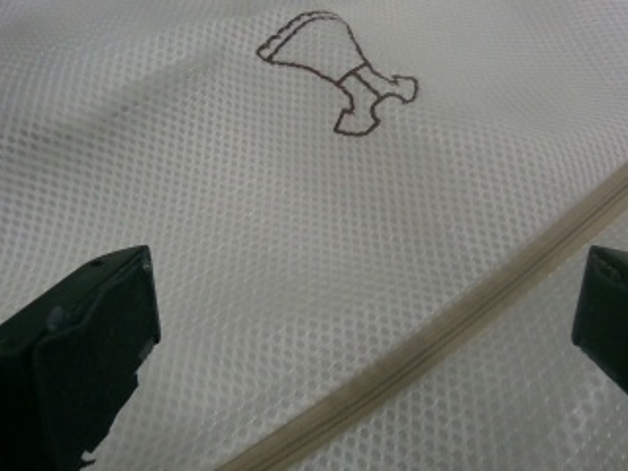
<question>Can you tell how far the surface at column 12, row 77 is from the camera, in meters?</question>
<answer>roughly 0.193 meters</answer>
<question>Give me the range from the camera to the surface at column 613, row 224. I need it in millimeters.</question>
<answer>roughly 164 millimeters</answer>
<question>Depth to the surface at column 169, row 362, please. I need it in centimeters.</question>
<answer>roughly 14.5 centimeters</answer>
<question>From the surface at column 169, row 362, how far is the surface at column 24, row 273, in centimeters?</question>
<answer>roughly 7.0 centimeters</answer>
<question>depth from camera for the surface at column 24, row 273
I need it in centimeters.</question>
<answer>roughly 16.4 centimeters</answer>
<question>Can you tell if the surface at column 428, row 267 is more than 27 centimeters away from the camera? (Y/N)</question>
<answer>N</answer>
